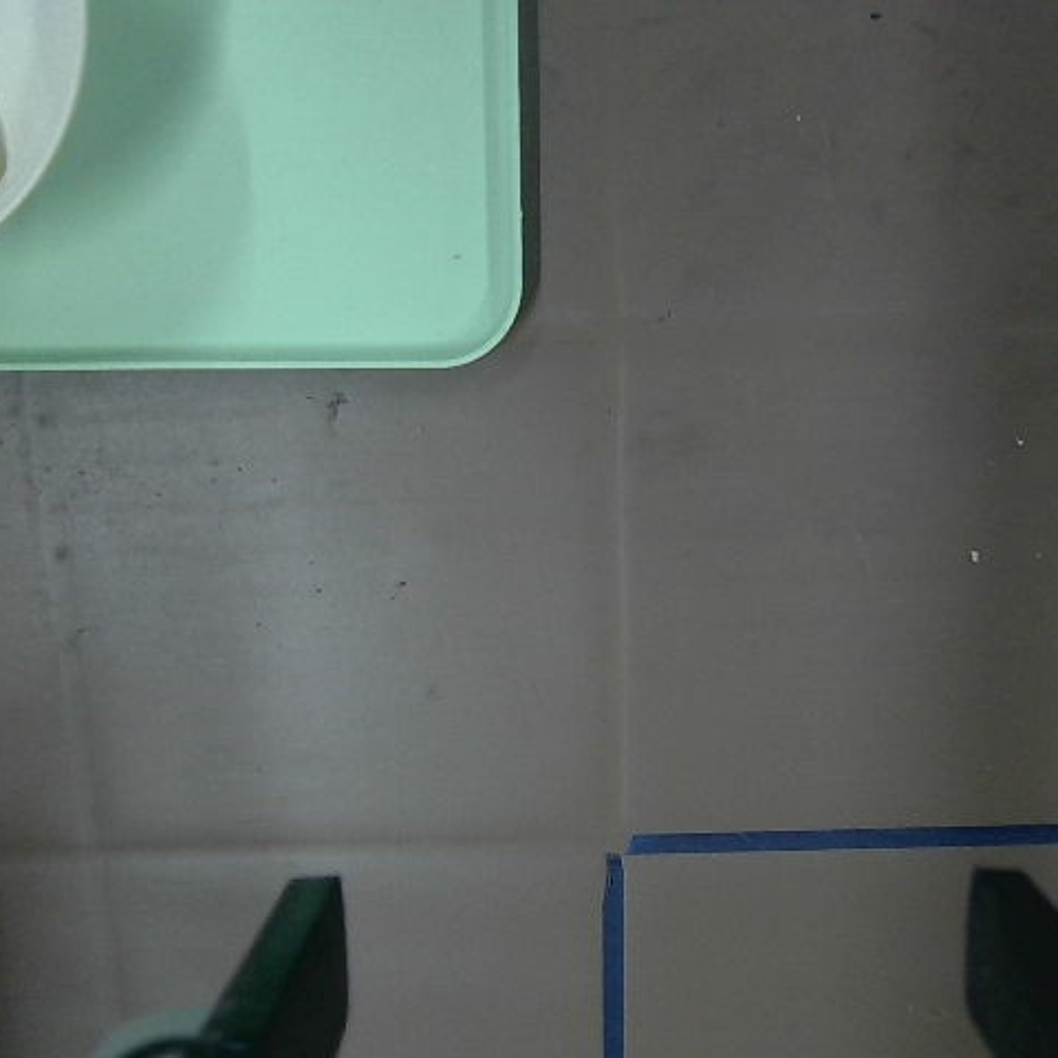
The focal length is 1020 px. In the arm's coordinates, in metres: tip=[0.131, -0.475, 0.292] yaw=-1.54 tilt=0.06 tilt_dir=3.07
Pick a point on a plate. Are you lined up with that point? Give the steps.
Plate: pixel (20, 49)
Where the gripper would land: (608, 561)
Offset right in the image ≈ -0.231 m
Offset up in the image ≈ 0.215 m
Image right, in the arm's axes = (cos(yaw), sin(yaw)) = (cos(-1.54), sin(-1.54)) = (0.031, -1.000)
Image up, in the arm's axes = (-sin(yaw), cos(yaw)) = (1.000, 0.031)
Move = offset right × image right + offset up × image up = -0.231 × (0.031, -1.000) + 0.215 × (1.000, 0.031) = (0.208, 0.238) m
New position = tip + move = (0.131, -0.475) + (0.208, 0.238) = (0.339, -0.237) m
Length of the move = √(0.208² + 0.238²) = 0.316 m
Lined up (within 0.02 m)? 0.316 ≥ 0.02, so no
